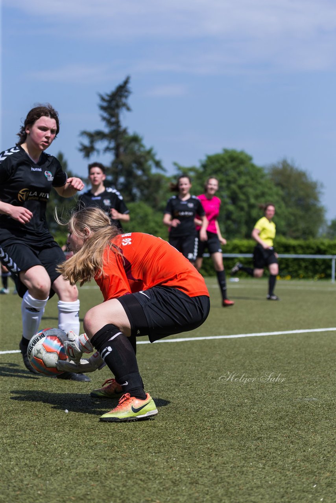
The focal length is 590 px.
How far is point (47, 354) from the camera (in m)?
4.09
